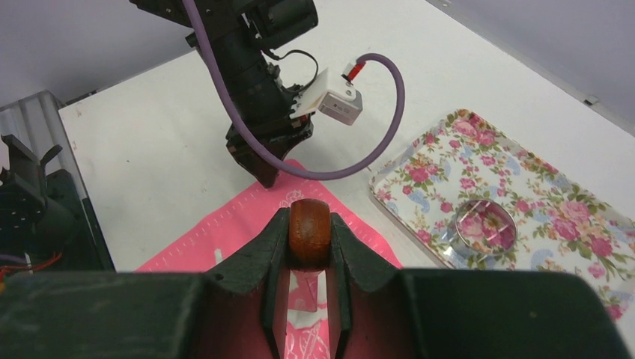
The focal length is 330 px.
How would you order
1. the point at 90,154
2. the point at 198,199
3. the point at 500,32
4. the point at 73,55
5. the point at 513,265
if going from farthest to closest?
the point at 500,32 > the point at 73,55 > the point at 90,154 > the point at 198,199 > the point at 513,265

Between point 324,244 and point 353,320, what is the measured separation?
0.041 m

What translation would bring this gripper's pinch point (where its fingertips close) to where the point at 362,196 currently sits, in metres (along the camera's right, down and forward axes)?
(0.067, 0.005, 0.286)

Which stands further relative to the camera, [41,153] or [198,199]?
[41,153]

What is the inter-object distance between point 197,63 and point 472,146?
0.482 meters

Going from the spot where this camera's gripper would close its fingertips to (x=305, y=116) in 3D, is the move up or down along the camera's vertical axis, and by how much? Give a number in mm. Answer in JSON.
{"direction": "up", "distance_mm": 85}

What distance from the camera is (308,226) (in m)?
0.111

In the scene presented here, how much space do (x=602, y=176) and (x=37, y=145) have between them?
32.49 inches

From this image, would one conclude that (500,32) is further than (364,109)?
Yes

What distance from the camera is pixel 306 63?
0.573 m

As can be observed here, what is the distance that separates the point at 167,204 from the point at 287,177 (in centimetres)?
16.6

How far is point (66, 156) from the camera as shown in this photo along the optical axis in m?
0.483

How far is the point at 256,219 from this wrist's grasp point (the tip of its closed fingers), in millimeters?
285

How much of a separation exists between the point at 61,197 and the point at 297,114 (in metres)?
0.358

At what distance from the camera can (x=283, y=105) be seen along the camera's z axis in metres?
0.350

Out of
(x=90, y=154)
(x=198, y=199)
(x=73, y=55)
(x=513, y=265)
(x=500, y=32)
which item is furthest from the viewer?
(x=500, y=32)

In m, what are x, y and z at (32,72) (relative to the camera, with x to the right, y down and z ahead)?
(-0.460, -0.173, 0.523)

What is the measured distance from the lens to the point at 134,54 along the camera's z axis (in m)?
0.595

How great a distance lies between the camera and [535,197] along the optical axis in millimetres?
425

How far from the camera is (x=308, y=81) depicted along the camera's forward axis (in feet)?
1.806

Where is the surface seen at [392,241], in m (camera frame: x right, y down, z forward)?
(0.095, 0.078, 0.403)

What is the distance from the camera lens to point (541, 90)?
526mm

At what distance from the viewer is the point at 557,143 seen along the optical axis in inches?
18.52

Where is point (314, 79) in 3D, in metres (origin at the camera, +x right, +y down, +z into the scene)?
(0.000, -0.108, 0.354)

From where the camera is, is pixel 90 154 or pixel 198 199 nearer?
pixel 198 199

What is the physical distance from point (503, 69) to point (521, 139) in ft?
0.496

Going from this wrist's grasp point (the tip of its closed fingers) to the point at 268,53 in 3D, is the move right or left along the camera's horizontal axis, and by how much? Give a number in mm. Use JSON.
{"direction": "left", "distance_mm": 44}
